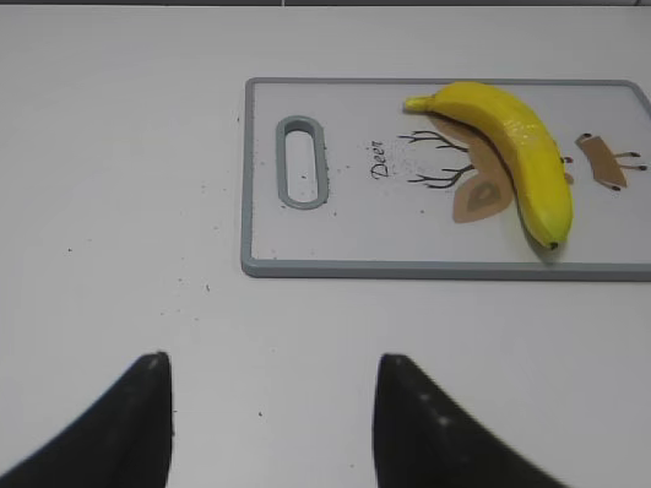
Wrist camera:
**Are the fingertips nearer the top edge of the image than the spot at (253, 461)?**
yes

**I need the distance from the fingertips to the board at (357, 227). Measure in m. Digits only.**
0.34

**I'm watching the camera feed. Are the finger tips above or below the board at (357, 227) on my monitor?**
below

